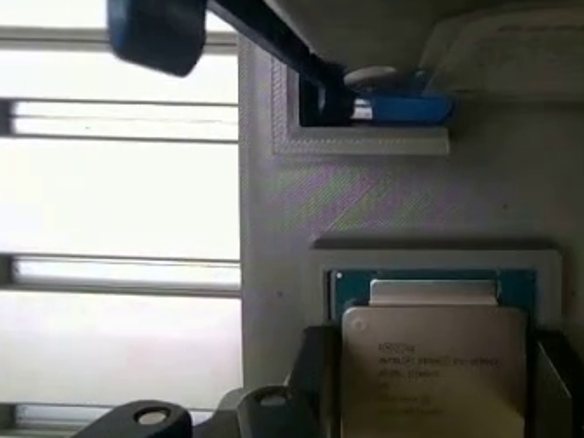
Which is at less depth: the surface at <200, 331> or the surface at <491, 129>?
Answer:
the surface at <491, 129>
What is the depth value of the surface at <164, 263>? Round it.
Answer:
0.18m
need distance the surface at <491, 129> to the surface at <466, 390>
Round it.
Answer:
0.06m
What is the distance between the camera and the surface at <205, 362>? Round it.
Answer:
0.18m
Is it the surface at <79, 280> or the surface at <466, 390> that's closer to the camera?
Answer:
the surface at <466, 390>
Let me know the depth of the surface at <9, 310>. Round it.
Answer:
0.19m
